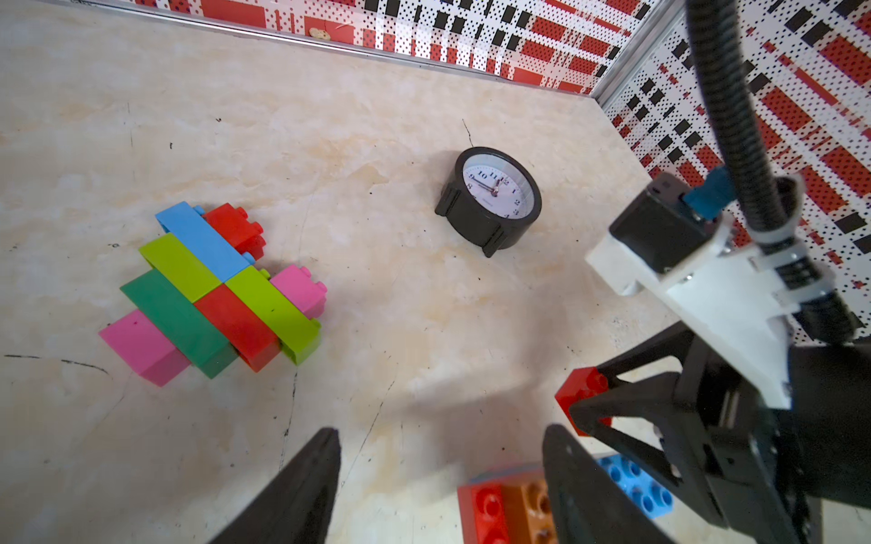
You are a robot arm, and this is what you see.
### Under the rule 'ignore the pink block at x=146, y=350 unless it is the farther of it and the black clock from the lens', is the pink block at x=146, y=350 ignored?
yes

### Which side should I shove the long red block at x=585, y=384 from, right or left, so it slides out of the frame across the closer side edge?
left

### If an opening were sized for the black clock but the pink block at x=146, y=350 needed to pass through, would it be too narrow or too wide?
too wide

### Which would more easily pass through a narrow gap, the pink block at x=146, y=350 or the black clock?
the pink block

### If the gripper traveled in a straight line from the camera to each object, which trip would be longer, the black clock or the pink block at x=146, y=350?
the black clock

### Taking the top-left corner as the origin, which would have the minimum y pixel coordinate, the pink block at x=146, y=350 or the black clock?
the black clock

